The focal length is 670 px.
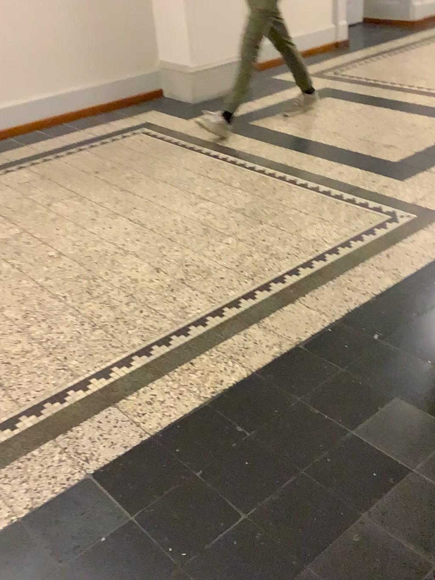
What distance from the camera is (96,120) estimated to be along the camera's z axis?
4.83 meters

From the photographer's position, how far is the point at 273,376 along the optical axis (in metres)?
2.15

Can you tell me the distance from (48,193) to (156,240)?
96cm

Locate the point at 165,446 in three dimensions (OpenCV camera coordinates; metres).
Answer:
(-0.15, 0.44, 1.93)

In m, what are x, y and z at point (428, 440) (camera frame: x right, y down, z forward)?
(0.58, 0.41, 1.84)

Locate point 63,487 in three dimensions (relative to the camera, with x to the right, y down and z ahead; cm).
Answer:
(-40, 52, 183)

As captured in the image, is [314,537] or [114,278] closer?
[314,537]

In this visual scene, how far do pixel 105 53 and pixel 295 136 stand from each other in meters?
1.69

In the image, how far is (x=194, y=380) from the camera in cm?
218

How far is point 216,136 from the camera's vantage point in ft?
14.1

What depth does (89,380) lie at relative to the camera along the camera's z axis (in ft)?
7.31

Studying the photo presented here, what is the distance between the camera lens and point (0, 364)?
7.73 feet

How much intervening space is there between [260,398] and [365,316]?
0.57 meters

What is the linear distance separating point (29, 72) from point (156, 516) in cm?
366

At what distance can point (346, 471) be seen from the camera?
69.9 inches

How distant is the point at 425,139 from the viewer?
4.01 meters

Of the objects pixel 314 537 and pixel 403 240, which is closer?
pixel 314 537

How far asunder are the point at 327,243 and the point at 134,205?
109 cm

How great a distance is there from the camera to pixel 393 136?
4084 mm

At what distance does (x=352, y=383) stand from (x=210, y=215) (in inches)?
57.2
